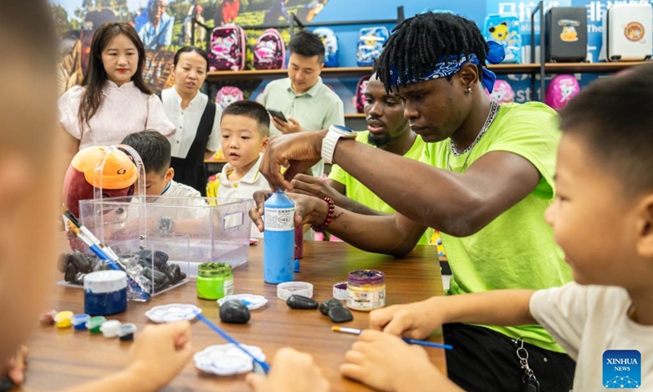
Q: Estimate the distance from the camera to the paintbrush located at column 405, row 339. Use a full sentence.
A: The paintbrush located at column 405, row 339 is at a depth of 115 centimetres.
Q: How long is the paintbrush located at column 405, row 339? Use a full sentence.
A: The physical length of the paintbrush located at column 405, row 339 comes to roughly 19 centimetres.
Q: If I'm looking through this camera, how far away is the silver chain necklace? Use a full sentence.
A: The silver chain necklace sits 163 centimetres from the camera.
